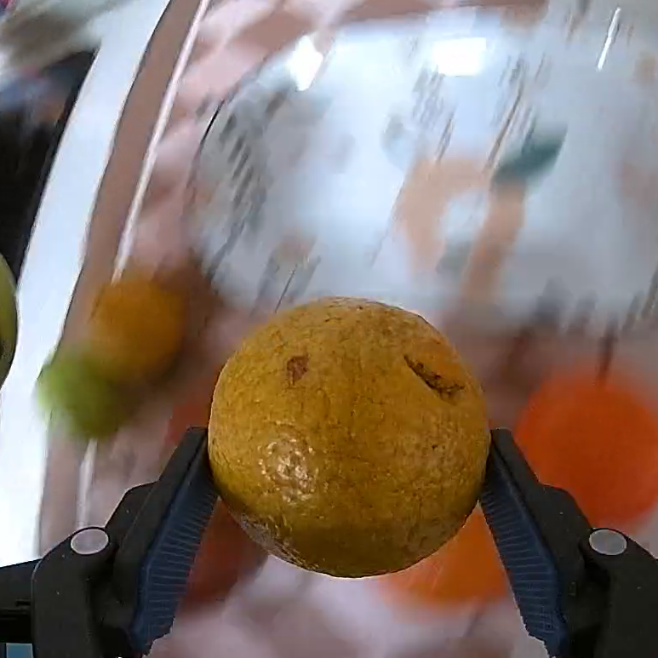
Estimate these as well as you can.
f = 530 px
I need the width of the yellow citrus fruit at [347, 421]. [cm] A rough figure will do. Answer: about 5cm
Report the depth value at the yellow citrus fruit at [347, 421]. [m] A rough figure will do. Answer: about 0.09m
